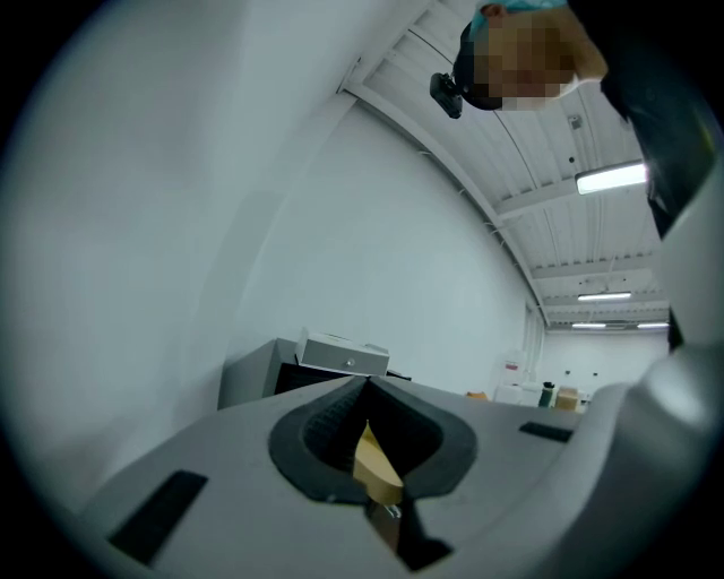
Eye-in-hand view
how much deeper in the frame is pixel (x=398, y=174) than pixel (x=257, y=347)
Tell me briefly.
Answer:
Looks like 47.4 cm.
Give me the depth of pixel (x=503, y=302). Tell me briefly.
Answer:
It's 188.7 cm away.
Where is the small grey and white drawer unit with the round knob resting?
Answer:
On a larger grey cabinet
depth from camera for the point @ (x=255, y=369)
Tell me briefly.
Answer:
I'd estimate 59.4 cm.
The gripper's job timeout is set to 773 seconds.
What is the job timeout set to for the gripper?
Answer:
The job timeout is set to 773 seconds.
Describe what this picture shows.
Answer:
A fisheye view shows a grey gripper with black jaws around a yellowish object in a white-walled room, with a person in a dark cap at the upper right.
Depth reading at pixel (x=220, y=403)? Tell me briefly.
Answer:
Its depth is about 49.9 cm.
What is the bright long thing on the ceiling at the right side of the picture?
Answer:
A ceiling light
